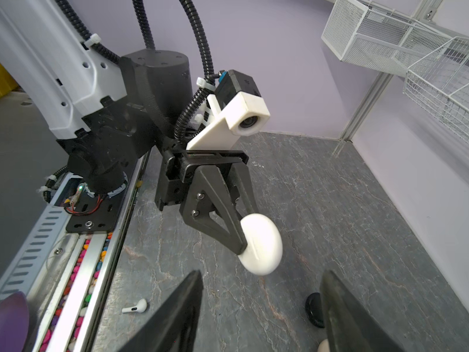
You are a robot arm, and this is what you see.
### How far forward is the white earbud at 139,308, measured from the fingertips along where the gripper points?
11.5 cm.

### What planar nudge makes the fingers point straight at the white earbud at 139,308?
17.8 cm to the left, then 21.8 cm down.

